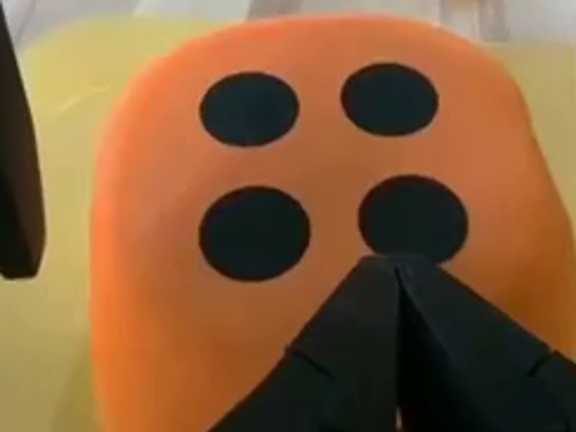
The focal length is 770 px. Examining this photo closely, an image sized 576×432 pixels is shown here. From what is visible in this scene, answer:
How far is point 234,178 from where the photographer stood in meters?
0.13

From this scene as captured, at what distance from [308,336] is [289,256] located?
4.3cm

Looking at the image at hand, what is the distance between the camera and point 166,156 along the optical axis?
5.26 inches

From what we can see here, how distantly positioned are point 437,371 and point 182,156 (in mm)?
68

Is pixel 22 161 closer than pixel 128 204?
Yes

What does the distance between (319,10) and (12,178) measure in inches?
8.50

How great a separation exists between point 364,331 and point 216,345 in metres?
0.04

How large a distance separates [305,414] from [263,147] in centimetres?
7.5

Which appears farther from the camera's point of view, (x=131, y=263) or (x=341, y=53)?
(x=341, y=53)

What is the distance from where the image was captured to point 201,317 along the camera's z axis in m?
0.12

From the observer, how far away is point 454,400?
7.4cm

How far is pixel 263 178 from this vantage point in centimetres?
13.0

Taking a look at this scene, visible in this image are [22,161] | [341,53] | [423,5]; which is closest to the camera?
[22,161]

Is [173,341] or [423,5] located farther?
[423,5]

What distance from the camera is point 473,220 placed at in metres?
0.12

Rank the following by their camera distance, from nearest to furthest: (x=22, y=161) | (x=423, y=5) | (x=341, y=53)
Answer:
1. (x=22, y=161)
2. (x=341, y=53)
3. (x=423, y=5)

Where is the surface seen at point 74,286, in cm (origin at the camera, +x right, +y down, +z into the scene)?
(-5.9, 1.9, 21.6)

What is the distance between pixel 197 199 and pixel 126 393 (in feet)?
0.11

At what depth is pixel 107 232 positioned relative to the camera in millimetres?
128

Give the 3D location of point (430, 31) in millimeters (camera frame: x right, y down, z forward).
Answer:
(29, -37, 150)

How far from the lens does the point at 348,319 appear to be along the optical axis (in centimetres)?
8.3

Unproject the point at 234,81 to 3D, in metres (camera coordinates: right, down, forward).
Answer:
(-0.010, -0.025, 0.143)

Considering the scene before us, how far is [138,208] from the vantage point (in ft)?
0.42
